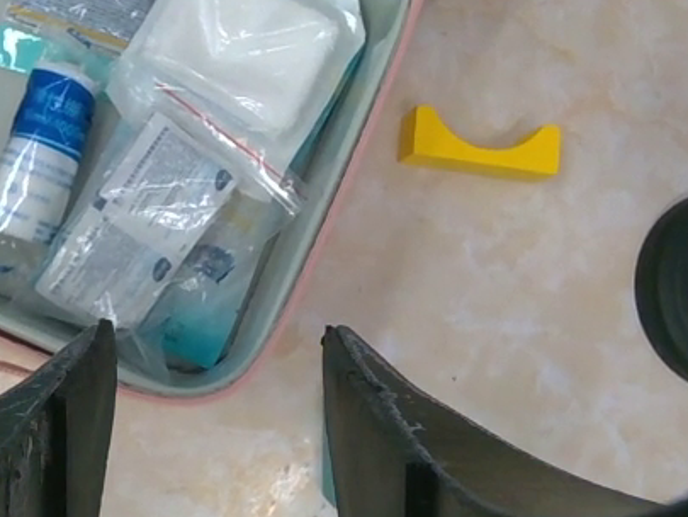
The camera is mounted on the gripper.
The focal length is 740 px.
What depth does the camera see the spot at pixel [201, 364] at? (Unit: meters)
Roughly 0.34 meters

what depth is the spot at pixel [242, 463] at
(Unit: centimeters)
Roughly 36 centimeters

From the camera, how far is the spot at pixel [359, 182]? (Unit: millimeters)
Roughly 385 millimeters

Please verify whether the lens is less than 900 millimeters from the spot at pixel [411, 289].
Yes

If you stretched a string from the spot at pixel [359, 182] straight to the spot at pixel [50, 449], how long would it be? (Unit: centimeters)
Roughly 31 centimeters

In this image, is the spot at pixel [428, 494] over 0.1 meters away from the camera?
No

